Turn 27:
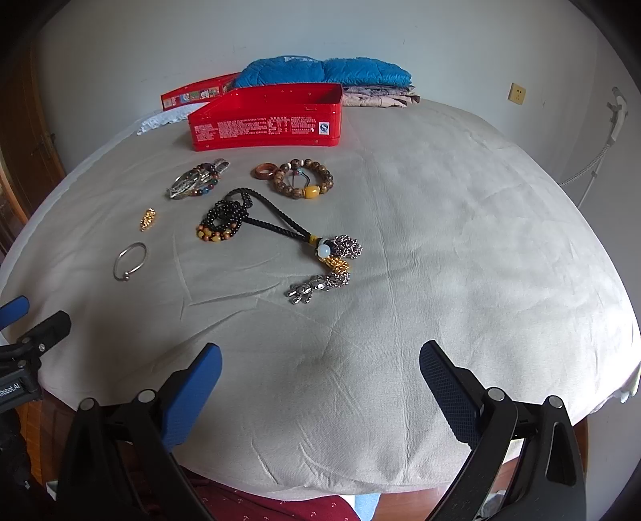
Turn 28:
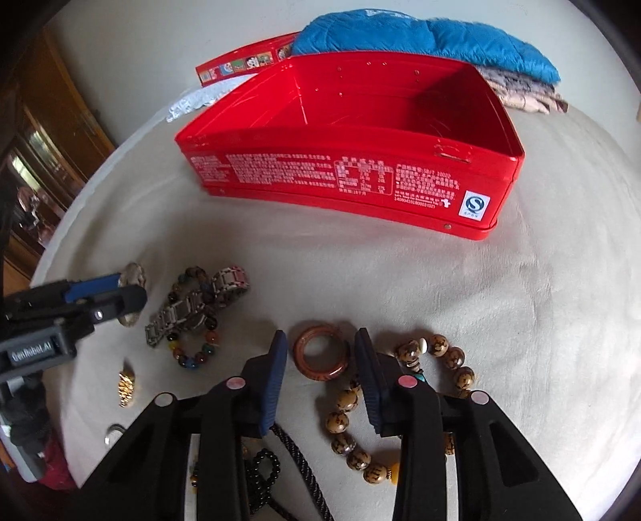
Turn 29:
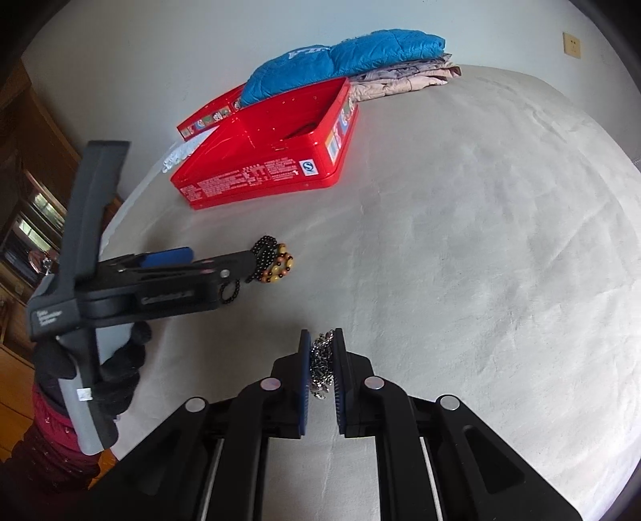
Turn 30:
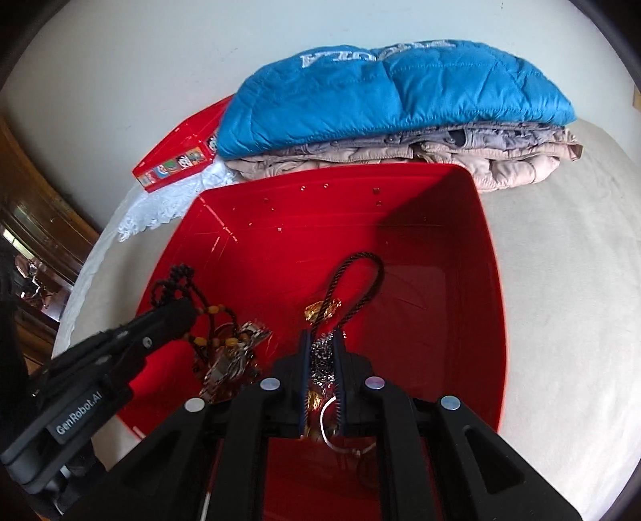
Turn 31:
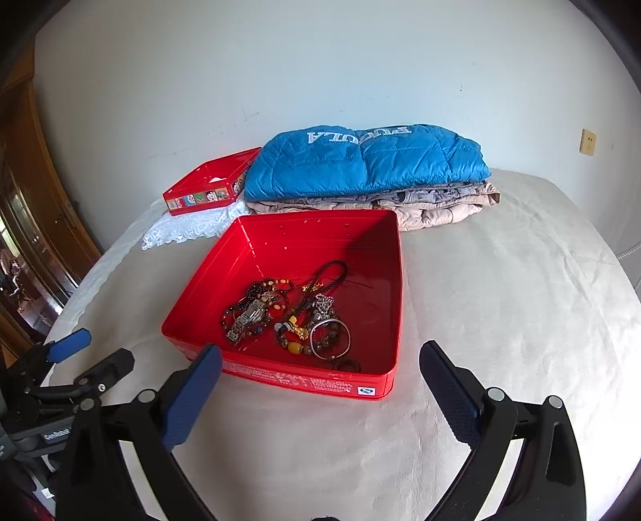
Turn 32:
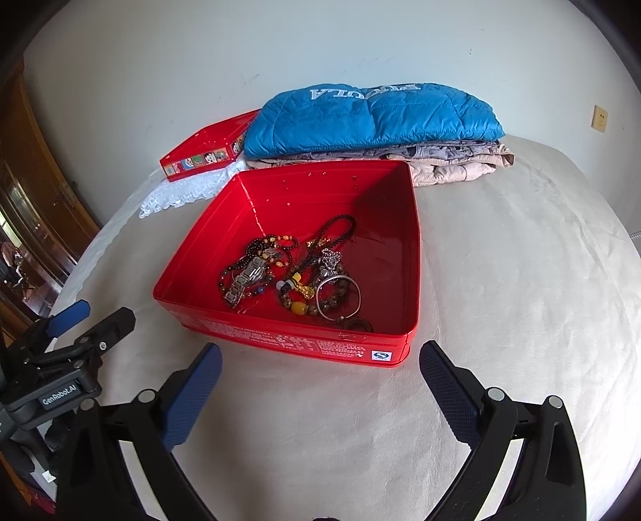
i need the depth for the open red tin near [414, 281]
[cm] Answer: The depth is 17.6 centimeters.
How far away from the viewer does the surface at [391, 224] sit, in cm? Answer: 29.8 centimeters.
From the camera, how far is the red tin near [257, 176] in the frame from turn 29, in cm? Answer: Close to 26.5 centimeters.
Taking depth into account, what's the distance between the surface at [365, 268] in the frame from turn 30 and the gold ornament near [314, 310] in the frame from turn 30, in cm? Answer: roughly 5.4 centimeters
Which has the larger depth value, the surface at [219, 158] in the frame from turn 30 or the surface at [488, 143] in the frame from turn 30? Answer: The surface at [219, 158] in the frame from turn 30 sits farther back.
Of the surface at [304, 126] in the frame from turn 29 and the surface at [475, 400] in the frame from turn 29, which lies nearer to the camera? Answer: The surface at [475, 400] in the frame from turn 29 sits closer.
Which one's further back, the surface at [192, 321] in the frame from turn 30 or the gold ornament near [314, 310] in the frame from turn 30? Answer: Probably the gold ornament near [314, 310] in the frame from turn 30.
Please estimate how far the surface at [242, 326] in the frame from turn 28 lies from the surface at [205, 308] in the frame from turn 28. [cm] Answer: Estimated: 2.7 centimeters.
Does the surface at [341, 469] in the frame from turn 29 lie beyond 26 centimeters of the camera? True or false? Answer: false
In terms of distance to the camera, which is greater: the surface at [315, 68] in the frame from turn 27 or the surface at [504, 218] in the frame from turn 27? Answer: The surface at [315, 68] in the frame from turn 27, I'd say.
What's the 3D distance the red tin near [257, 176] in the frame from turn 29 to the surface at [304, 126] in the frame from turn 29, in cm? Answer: ~19.4 centimeters
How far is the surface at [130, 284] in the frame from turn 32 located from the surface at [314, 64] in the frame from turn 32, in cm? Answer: I get 64.8 centimeters.
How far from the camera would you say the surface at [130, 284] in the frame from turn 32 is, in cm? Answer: It's 33.6 centimeters away.
